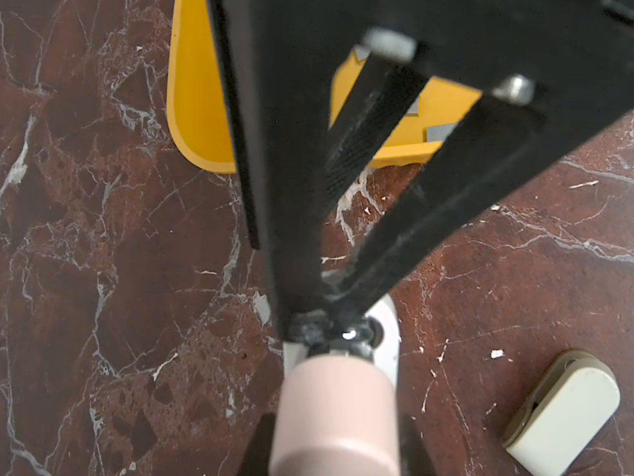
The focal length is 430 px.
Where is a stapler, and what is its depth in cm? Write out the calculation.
Position in the image: (568, 419)
Edge pixels: (521, 463), (603, 363)
Apparent span = √((603 - 521)² + (463 - 363)²) = 129 px
Actual span ≈ 6.2 cm
Depth = focal length × actual span / apparent span = 430 × 6.2 / 129 = 20.7 cm
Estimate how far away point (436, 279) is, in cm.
27.3
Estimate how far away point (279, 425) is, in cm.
7.6
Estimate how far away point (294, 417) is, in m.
0.07
